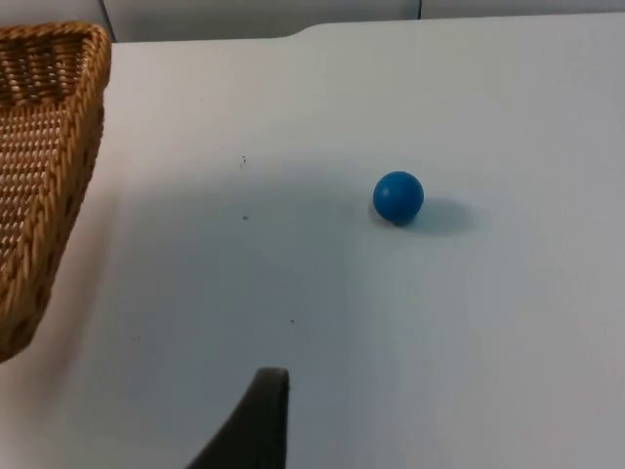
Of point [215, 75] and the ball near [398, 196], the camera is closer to the ball near [398, 196].
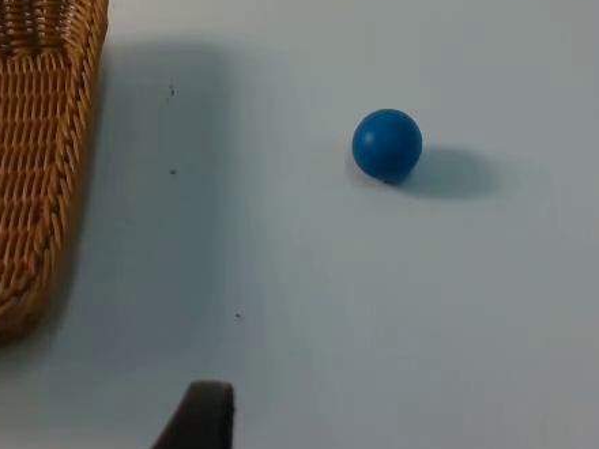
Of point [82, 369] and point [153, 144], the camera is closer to point [82, 369].
